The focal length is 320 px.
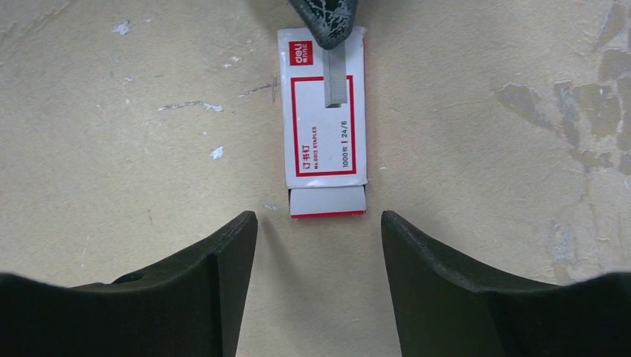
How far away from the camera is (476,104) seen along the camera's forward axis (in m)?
0.158

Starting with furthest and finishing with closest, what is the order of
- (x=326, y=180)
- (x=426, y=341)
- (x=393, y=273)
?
(x=326, y=180) → (x=393, y=273) → (x=426, y=341)

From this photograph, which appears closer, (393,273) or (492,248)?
(393,273)

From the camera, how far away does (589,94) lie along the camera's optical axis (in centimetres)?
15.8

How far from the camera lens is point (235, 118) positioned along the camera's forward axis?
15.5cm

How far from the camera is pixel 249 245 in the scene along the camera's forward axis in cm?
13.5

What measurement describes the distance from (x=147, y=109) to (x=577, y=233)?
0.228 m

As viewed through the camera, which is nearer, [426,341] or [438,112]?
[426,341]

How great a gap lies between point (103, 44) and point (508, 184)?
8.21 inches

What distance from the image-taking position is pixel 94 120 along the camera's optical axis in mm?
154

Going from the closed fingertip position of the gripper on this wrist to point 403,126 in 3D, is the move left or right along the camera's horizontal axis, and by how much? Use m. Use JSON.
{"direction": "right", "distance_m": 0.042}

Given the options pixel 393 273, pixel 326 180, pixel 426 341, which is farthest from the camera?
pixel 326 180

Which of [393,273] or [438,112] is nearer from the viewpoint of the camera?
[393,273]

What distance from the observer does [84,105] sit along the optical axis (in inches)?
6.01

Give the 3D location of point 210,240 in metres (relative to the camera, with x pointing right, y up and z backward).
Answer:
(-0.036, -0.018, -0.105)

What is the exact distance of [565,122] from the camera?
0.525ft

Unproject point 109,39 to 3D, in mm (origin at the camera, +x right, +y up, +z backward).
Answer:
(-99, 68, -149)

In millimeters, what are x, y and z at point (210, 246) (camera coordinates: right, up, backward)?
(-34, -19, -98)

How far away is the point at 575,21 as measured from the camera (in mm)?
153

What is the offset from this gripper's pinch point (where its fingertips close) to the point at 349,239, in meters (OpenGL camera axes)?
(0.016, -0.013, -0.016)

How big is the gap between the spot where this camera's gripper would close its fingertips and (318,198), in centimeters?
0.9

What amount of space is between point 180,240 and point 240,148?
56 millimetres

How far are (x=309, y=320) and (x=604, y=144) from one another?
17.7cm

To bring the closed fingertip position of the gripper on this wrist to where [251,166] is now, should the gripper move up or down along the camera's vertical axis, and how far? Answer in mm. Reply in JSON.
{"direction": "up", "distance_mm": 24}

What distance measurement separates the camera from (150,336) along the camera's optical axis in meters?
0.060

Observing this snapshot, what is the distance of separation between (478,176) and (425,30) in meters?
0.076

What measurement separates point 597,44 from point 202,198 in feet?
0.679
